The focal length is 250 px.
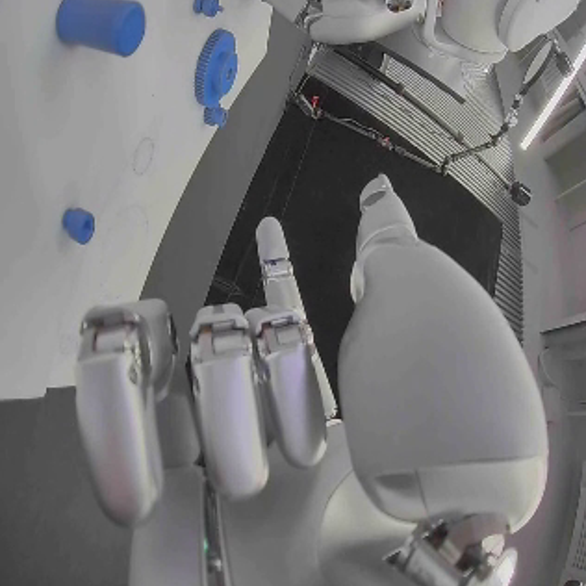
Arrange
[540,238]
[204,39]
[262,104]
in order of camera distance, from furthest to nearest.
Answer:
[540,238]
[262,104]
[204,39]

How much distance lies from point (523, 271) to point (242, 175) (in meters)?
2.015

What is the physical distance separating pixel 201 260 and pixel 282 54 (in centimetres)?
34.8

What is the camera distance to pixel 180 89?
0.561 ft

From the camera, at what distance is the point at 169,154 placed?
0.200m

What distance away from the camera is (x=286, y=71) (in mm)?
491

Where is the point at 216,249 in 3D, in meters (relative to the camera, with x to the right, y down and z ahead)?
(-0.157, -0.069, 0.497)

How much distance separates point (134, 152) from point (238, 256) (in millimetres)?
721

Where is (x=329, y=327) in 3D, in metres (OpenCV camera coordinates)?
(0.132, 0.102, 0.913)

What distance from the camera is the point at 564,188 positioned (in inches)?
64.24

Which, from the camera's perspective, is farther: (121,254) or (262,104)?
(262,104)

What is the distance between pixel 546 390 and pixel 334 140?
205.5 cm

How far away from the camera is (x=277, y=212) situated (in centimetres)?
90.5

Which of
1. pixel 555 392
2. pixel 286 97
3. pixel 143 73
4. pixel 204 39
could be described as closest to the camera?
pixel 143 73

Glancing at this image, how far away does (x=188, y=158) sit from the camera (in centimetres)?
23.5

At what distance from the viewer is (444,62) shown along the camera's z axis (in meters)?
0.504

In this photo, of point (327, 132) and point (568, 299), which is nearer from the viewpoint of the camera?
point (327, 132)

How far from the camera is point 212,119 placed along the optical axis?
0.753ft

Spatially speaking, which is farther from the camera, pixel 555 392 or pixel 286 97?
pixel 555 392

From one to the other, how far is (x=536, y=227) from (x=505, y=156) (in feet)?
1.990

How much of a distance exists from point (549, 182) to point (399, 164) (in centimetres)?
250.5

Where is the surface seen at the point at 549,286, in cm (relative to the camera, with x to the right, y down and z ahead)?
(217.8, -1.8, 138.8)

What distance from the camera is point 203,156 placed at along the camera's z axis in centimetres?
27.4
